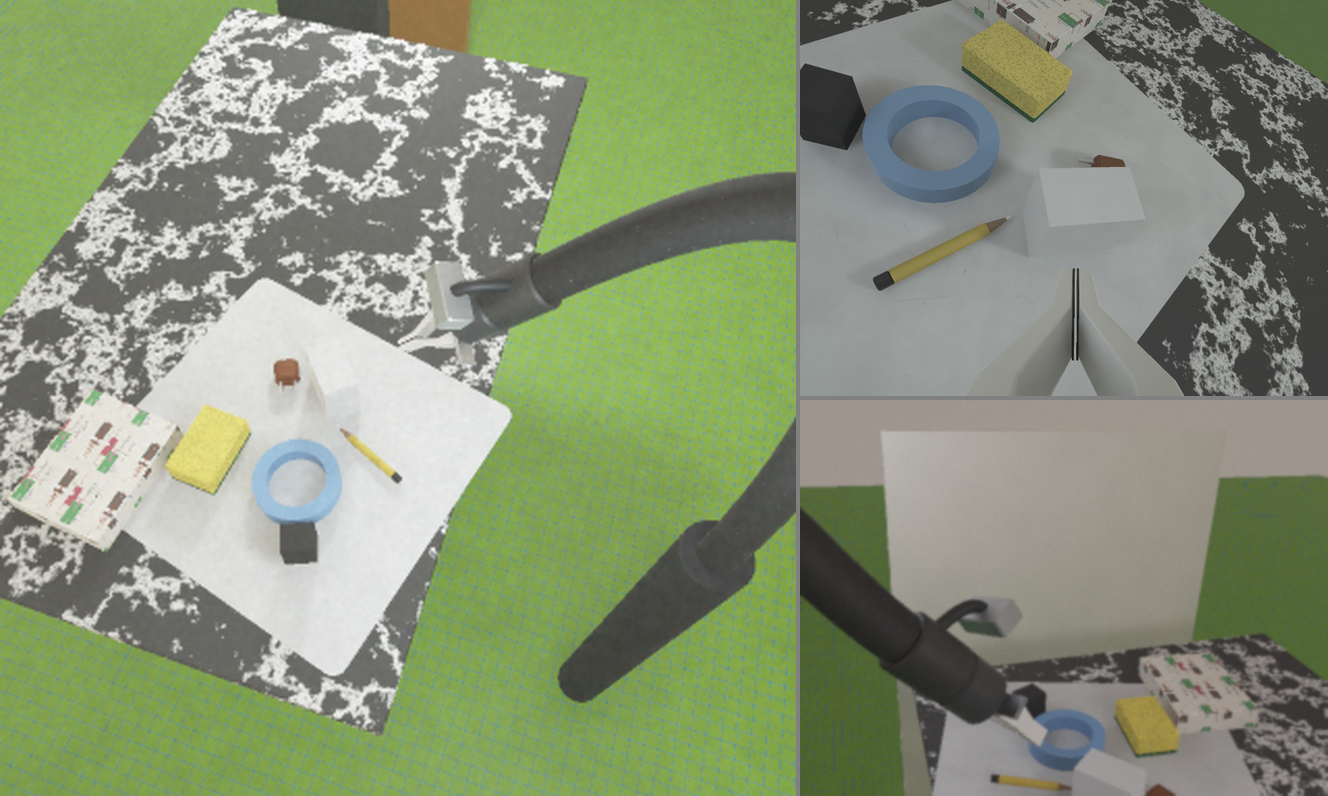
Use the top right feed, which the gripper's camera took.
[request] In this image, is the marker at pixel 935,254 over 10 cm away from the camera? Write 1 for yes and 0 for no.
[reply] 1
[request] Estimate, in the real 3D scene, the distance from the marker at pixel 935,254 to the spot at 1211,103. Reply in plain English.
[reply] approx 40.5 cm
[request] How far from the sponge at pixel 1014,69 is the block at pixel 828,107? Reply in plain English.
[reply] Best guess: 16.6 cm.
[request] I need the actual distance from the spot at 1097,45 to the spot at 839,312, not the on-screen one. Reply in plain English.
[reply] Roughly 40.9 cm.
